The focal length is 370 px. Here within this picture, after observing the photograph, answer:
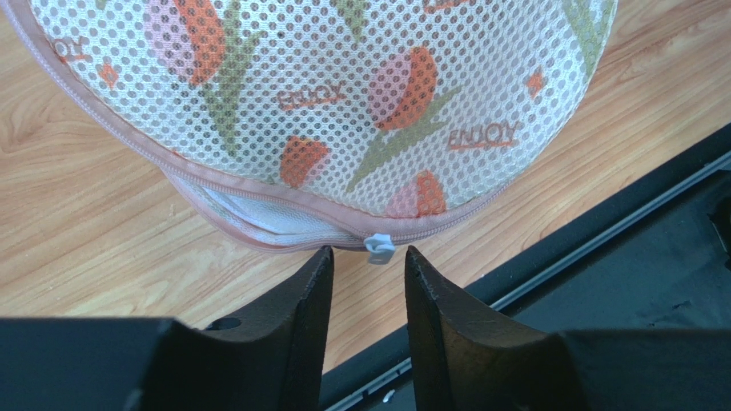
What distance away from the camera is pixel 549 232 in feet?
0.656

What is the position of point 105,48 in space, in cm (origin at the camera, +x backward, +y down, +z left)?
(-9.0, -4.0, 6.5)

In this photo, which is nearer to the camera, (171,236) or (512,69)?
(512,69)

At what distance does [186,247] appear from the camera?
0.179 m

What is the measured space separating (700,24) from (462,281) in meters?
0.192

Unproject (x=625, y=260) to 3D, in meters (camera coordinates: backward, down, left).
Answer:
(-0.205, 0.028, -0.142)

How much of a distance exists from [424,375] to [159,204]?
14.9cm

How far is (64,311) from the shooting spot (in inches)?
6.87

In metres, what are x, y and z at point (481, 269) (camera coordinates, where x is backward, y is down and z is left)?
(-0.197, 0.032, -0.059)

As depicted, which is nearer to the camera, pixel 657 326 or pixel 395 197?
pixel 395 197

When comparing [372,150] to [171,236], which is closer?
[372,150]

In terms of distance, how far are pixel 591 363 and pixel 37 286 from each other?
8.90 inches

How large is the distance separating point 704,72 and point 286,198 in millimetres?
237

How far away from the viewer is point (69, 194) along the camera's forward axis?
0.171 m

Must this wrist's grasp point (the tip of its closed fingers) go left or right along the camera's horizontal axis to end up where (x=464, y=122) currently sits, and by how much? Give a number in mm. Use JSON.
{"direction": "right", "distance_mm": 29}

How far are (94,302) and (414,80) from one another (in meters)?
0.181

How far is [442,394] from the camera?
68 mm

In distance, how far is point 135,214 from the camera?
17.5 cm

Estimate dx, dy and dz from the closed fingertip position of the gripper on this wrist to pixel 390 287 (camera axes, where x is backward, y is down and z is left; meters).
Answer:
(-0.043, 0.021, -0.011)

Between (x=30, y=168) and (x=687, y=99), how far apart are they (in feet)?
1.103

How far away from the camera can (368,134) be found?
117 mm

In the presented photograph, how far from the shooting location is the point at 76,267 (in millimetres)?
174

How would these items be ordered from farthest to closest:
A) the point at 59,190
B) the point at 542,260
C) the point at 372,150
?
the point at 542,260 > the point at 59,190 > the point at 372,150

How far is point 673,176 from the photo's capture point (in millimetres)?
209

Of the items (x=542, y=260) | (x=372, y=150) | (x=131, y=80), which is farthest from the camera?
(x=542, y=260)

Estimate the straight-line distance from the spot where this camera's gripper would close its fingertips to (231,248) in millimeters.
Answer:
74

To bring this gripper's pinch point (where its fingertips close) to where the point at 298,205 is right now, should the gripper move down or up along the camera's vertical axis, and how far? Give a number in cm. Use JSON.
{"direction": "up", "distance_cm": 2.0}
